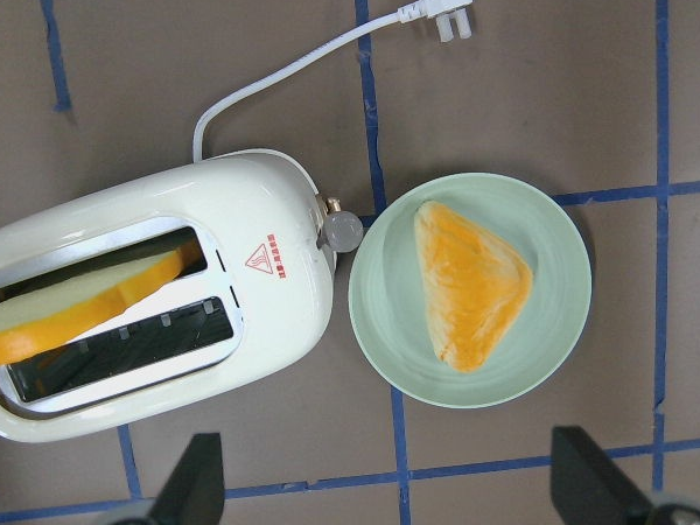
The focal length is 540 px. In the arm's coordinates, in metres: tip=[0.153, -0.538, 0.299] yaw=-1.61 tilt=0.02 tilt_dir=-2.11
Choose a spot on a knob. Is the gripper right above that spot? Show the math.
Knob: pixel (343, 229)
Going straight down, the gripper lands at: (352, 276)
Error right in the image ≈ -0.008 m
Error up in the image ≈ 0.049 m
Image right, in the arm's axes = (cos(yaw), sin(yaw)) = (cos(-1.61), sin(-1.61)) = (-0.039, -0.999)
Image up, in the arm's axes = (-sin(yaw), cos(yaw)) = (0.999, -0.039)
Move = error right * image right + error up * image up = -0.008 * (-0.039, -0.999) + 0.049 * (0.999, -0.039) = (0.049, 0.006) m
Target = tip + move = (0.153, -0.538) + (0.049, 0.006) = (0.202, -0.532) m
Length of the move = sqrt(0.049^2 + 0.006^2) = 0.049 m
Lined up (within 0.02 m)? 0.049 >= 0.02, so no
